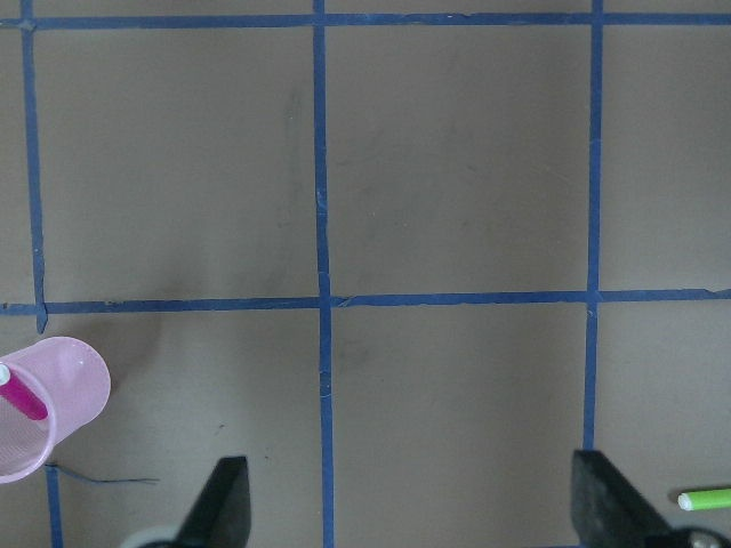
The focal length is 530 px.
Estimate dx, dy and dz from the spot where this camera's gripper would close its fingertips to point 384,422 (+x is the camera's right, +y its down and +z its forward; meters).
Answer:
(0.000, 0.078, 0.317)

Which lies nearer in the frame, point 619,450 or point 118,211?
point 118,211

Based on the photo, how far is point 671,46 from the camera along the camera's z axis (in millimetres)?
455

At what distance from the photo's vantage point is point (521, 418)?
1.577ft

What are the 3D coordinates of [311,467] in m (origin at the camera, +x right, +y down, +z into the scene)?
(-0.055, 0.179, 0.478)

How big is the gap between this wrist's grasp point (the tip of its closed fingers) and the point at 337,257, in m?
0.315

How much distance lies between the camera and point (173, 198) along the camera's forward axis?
1.489ft

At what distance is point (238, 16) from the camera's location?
44.2 cm

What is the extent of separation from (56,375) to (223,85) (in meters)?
0.265

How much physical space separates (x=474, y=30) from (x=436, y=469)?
1.278 feet

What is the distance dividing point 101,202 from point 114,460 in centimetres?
23.0

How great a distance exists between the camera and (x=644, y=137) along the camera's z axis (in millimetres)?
462

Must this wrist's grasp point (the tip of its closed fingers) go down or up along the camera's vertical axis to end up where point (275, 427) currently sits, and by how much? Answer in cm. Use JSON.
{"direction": "down", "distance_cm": 8.1}

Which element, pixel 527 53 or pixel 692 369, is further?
pixel 692 369

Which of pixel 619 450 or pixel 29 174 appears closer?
pixel 29 174

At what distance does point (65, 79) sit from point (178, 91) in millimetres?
95

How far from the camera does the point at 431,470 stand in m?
0.482

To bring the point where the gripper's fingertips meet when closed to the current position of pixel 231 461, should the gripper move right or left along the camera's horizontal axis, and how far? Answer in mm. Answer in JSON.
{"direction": "left", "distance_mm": 48}

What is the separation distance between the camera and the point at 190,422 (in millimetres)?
471

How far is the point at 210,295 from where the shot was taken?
1.516ft

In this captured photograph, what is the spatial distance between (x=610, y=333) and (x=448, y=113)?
245mm

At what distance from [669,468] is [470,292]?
25.2 centimetres

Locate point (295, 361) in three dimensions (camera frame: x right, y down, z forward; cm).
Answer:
(-6.9, 8.1, 47.0)

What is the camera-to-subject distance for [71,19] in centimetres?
43.8

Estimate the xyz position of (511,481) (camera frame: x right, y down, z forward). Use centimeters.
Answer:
(12.8, 19.4, 48.5)
